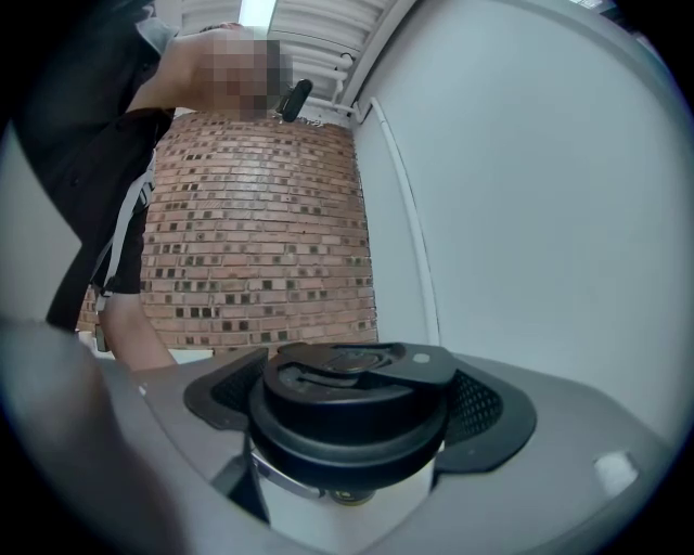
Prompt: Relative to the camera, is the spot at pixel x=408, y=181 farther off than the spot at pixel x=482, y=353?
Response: yes

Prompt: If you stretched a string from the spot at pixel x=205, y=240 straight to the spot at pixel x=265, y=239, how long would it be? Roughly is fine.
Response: roughly 30 cm

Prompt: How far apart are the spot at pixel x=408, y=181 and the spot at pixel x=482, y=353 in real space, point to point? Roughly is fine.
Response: roughly 71 cm

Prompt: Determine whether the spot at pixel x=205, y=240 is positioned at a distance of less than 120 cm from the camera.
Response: yes

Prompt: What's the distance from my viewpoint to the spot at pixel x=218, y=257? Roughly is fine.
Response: roughly 66 cm

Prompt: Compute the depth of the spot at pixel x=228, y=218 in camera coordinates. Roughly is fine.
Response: roughly 70 cm

